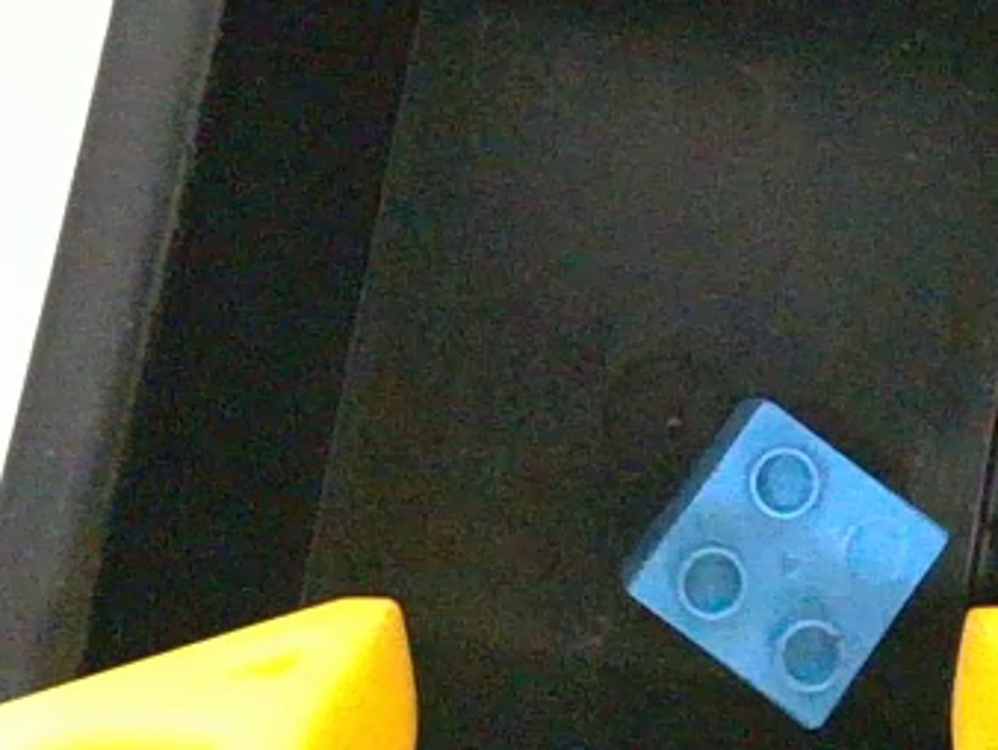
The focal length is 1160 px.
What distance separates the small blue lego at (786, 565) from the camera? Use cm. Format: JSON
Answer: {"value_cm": 15}
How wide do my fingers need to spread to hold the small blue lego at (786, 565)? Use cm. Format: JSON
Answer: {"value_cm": 3}
